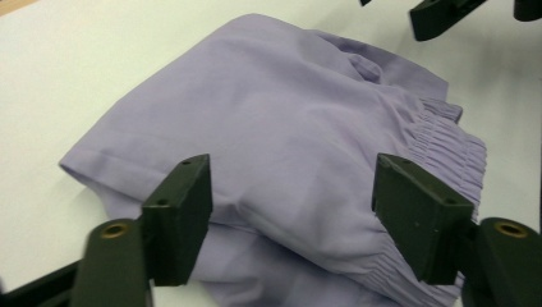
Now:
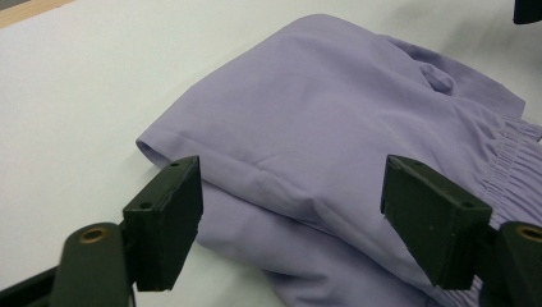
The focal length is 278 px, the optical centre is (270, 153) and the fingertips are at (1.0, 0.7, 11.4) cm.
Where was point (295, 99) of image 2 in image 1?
[225, 103]
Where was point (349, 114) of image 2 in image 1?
[278, 113]
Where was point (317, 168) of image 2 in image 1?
[241, 172]
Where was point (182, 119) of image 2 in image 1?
[105, 136]
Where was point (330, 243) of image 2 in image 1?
[259, 243]
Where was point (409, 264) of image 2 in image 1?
[333, 255]
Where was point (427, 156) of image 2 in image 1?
[352, 146]
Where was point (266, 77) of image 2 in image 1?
[195, 83]
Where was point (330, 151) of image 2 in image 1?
[256, 153]
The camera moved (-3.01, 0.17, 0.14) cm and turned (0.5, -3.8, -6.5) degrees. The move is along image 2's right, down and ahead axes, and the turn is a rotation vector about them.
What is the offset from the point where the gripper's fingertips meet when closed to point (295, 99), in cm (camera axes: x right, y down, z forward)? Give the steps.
In image 1: (225, 103)
Lens distortion: small
With the camera's turn undone = (225, 103) rotated by (-0.5, 3.8, 6.5) degrees = (249, 102)
Shift in x = 249 - 295 = -46 px
Pixels from centre = 249 - 270 = -21 px
Depth = (focal length · move right - pixels from centre · move ahead) / shift = (278 · (-3.01) - (-21) · 0.14) / (-46) = (-836.78 - (-2.94)) / (-46) = -833.84 / (-46) = 18.1 cm
Right of the camera = (x - centre x) · depth / focal length = (295 - 270) · 18.1 / 278 = 1.6 cm
Down from the camera = (y - centre y) · depth / focal length = (99 - 153) · 18.1 / 278 = -3.5 cm
Offset = (right, down, depth) - fingertips = (1.6, -3.5, 18.1) - (1.0, 0.7, 11.4) = (0.6, -4.2, 6.7) cm
Would the fingertips close on that exact spot? no
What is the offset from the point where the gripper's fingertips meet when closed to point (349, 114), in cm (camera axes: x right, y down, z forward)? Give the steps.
In image 1: (278, 113)
Lens distortion: small
With the camera's turn undone = (278, 113) rotated by (-0.5, 3.8, 6.5) degrees = (301, 118)
Shift in x = 301 - 349 = -48 px
Pixels from centre = 301 - 270 = 31 px
Depth = (focal length · move right - pixels from centre · move ahead) / shift = (278 · (-3.01) - 31 · 0.14) / (-48) = (-836.78 - 4.34) / (-48) = -841.12 / (-48) = 17.5 cm
Right of the camera = (x - centre x) · depth / focal length = (349 - 270) · 17.5 / 278 = 5.0 cm
Down from the camera = (y - centre y) · depth / focal length = (114 - 153) · 17.5 / 278 = -2.5 cm
Offset = (right, down, depth) - fingertips = (5.0, -2.5, 17.5) - (1.0, 0.7, 11.4) = (4.0, -3.2, 6.1) cm
Would the fingertips close on that exact spot? no
